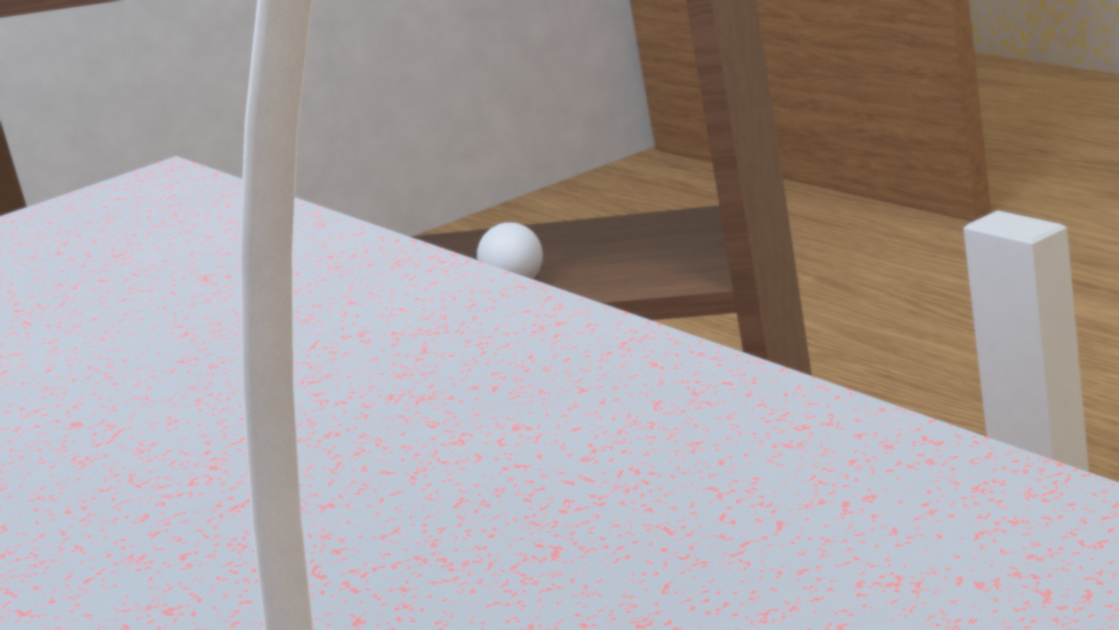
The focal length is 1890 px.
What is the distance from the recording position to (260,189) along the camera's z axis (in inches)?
11.48

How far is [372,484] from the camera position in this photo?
0.653m

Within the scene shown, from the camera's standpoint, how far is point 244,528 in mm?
639

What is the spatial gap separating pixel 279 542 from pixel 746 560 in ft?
0.891

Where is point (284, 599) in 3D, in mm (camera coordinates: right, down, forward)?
(-45, 47, 312)

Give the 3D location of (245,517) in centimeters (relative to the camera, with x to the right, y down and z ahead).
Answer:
(-10.7, 6.9, 64.7)

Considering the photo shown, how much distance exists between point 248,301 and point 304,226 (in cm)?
65.1

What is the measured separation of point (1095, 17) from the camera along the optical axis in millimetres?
3588

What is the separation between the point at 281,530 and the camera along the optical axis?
12.14 inches

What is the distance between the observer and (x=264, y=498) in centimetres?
30.6

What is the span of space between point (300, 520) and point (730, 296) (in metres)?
1.050

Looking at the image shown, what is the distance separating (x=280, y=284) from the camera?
29.6 cm

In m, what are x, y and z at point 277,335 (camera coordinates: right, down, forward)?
(-0.045, 0.003, 0.299)

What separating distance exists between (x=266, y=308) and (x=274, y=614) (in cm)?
5.3

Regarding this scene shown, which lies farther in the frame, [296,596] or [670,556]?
[670,556]

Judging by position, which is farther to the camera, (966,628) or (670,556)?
(670,556)

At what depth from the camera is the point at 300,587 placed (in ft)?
1.027

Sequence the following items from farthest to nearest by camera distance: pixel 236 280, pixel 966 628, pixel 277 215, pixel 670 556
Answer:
1. pixel 236 280
2. pixel 670 556
3. pixel 966 628
4. pixel 277 215

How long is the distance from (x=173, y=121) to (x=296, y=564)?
295.3cm

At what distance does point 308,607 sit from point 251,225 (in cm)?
6.7

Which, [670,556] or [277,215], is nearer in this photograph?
[277,215]

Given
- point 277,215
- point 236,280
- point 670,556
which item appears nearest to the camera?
point 277,215

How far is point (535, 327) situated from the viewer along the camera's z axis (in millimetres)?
760
